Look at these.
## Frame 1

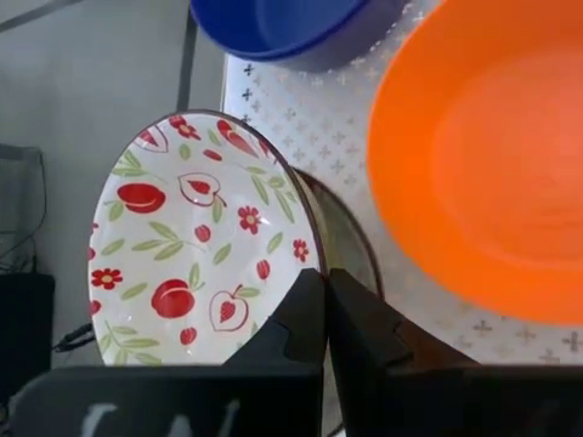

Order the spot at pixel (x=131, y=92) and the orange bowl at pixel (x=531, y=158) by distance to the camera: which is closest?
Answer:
the orange bowl at pixel (x=531, y=158)
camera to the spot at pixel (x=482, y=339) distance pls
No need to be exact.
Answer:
167 millimeters
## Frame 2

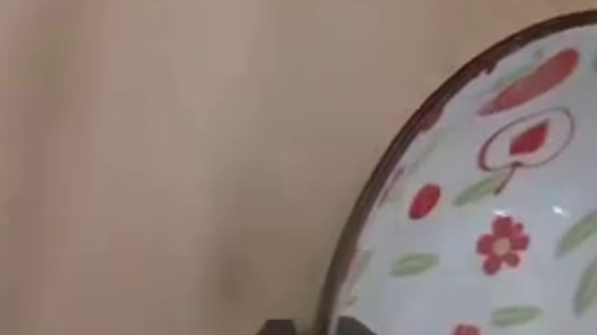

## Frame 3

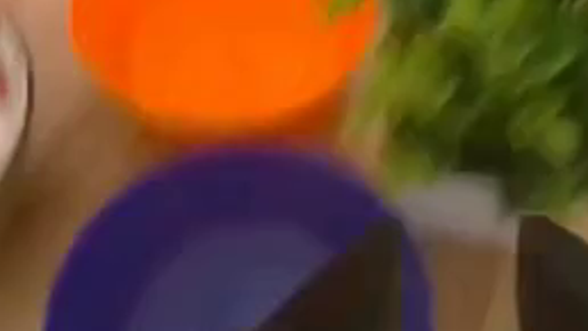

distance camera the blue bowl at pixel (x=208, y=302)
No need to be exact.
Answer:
273 millimeters
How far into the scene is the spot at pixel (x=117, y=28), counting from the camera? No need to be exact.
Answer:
322 millimeters
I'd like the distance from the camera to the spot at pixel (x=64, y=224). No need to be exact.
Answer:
301 millimeters
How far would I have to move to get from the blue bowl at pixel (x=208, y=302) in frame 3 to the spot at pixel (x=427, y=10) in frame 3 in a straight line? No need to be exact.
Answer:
142 millimeters
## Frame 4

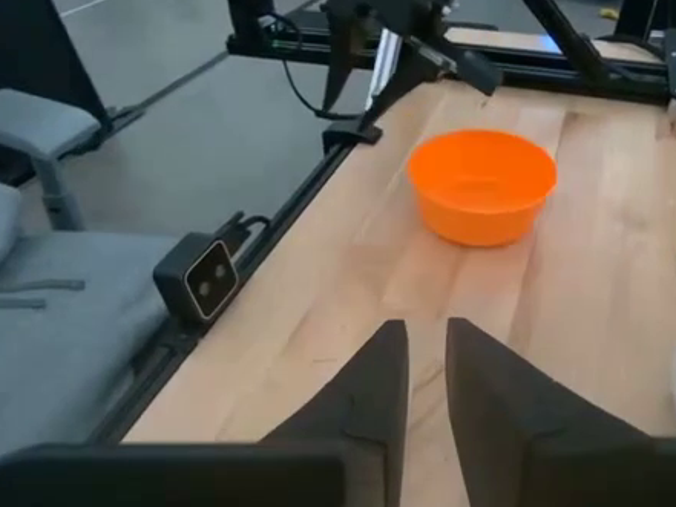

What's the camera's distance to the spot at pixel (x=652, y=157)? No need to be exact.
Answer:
456 millimeters
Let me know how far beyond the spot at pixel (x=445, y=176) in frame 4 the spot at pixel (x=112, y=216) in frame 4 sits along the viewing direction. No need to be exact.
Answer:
1469 millimeters
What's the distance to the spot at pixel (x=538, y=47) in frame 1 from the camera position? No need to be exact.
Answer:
152 millimeters
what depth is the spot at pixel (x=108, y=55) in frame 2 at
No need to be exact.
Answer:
188 millimeters
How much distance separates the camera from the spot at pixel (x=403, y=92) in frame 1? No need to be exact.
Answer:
156 millimeters
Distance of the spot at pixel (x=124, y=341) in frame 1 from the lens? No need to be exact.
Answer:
160 millimeters
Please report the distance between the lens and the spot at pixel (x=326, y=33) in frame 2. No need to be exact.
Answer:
195 millimeters
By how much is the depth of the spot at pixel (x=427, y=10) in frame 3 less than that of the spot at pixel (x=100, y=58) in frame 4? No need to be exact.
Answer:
2949 millimeters
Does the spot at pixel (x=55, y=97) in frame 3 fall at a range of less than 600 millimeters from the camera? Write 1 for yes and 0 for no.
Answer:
1
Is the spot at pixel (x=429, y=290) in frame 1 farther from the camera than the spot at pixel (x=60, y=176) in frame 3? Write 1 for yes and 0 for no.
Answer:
0
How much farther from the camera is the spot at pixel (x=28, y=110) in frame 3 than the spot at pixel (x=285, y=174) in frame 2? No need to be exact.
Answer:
77 millimeters
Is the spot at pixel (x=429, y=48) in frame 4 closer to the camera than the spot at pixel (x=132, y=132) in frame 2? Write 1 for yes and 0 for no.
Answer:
0
